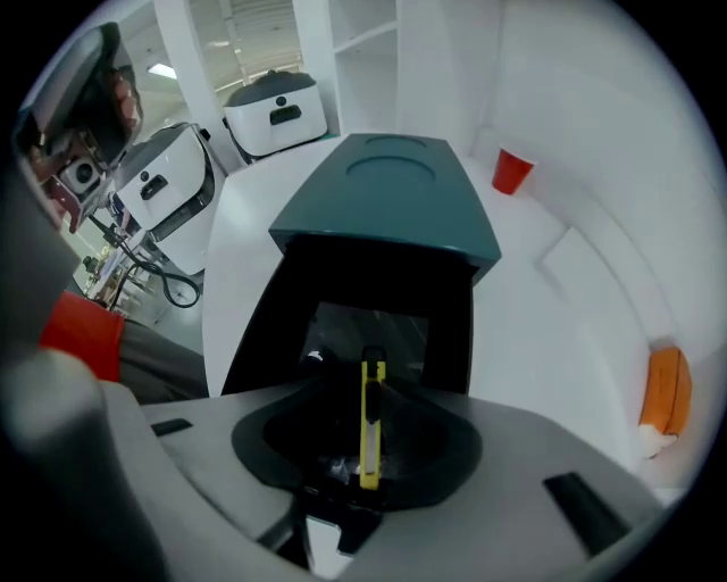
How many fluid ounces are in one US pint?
16 fluid ounces

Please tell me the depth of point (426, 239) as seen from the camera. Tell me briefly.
The depth at point (426, 239) is 0.100 meters.

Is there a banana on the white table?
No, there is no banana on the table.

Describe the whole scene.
A gripper is held over a white table, with a yellow utility knife between its jaws and a dark teal container just ahead. A red cup and an orange item sit off to the right. On the left there are white and dark machines, and part of a person is visible.

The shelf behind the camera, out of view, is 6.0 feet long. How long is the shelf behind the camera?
The shelf is 6.0 feet long.

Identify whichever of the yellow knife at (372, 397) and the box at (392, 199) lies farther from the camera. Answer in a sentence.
Given the yellow knife at (372, 397) and the box at (392, 199), the farther one from the lens is the box.

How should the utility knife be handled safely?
Keep the blade fully retracted and hold it by its handle, away from the cutting end.

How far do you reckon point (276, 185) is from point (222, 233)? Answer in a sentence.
Taking depth into account, point (276, 185) and point (222, 233) are 0.139 meters apart.

